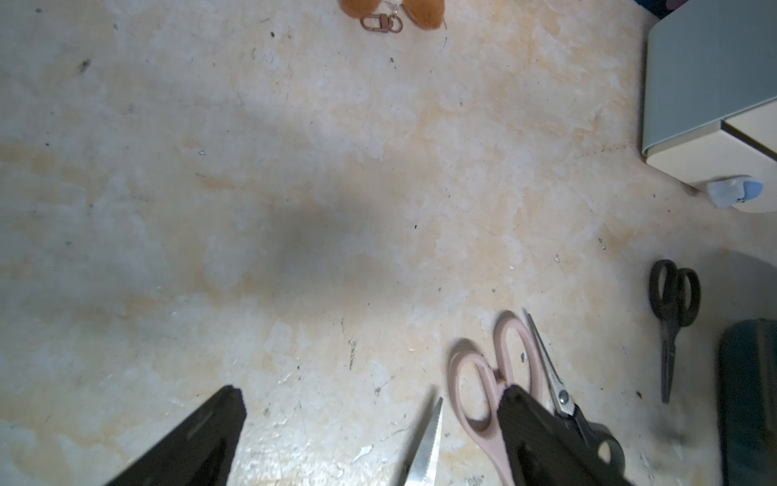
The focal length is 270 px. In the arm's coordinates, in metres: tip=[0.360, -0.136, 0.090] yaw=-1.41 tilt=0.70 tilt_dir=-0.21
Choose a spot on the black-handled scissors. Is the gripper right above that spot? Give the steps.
Black-handled scissors: at (676, 314)
Going straight down, the gripper lands at: (344, 353)
Gap right in the image ≈ 0.303 m
Gap up in the image ≈ 0.016 m
Image right, in the arm's axes = (cos(yaw), sin(yaw)) = (cos(-1.41), sin(-1.41)) = (0.160, -0.987)
Image up, in the arm's axes = (-sin(yaw), cos(yaw)) = (0.987, 0.160)
Move = gap right · image right + gap up · image up = 0.303 · (0.160, -0.987) + 0.016 · (0.987, 0.160) = (0.064, -0.297) m
Goal = tip + move = (0.360, -0.136) + (0.064, -0.297) = (0.424, -0.433) m
Length of the move = √(0.064² + (-0.297)²) = 0.304 m
Lined up (within 0.02 m)? 0.304 ≥ 0.02, so no
